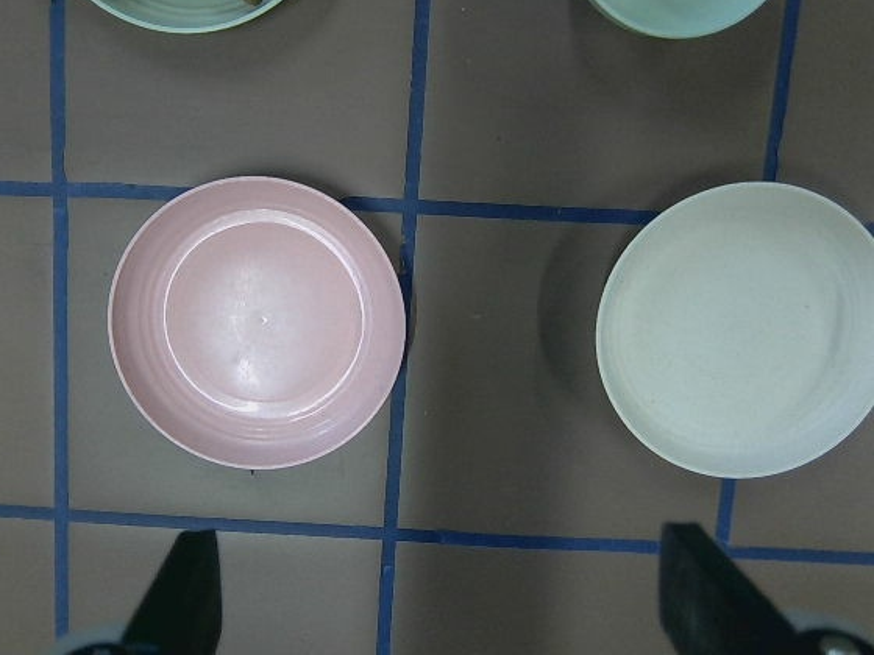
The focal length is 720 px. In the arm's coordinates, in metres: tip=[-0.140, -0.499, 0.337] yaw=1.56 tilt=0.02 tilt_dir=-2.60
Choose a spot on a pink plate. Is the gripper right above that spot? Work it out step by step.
Pink plate: at (255, 322)
Where the gripper would land: (405, 319)
Gap right in the image ≈ -0.105 m
Gap up in the image ≈ -0.003 m
Image right, in the arm's axes = (cos(yaw), sin(yaw)) = (cos(1.56), sin(1.56)) = (0.011, 1.000)
Image up, in the arm's axes = (-sin(yaw), cos(yaw)) = (-1.000, 0.011)
Move = gap right × image right + gap up × image up = -0.105 × (0.011, 1.000) + (-0.003) × (-1.000, 0.011) = (0.002, -0.105) m
Target = tip + move = (-0.140, -0.499) + (0.002, -0.105) = (-0.138, -0.604) m
Length of the move = √(0.002² + (-0.105)²) = 0.105 m
Lined up (within 0.02 m)? 0.105 ≥ 0.02, so no
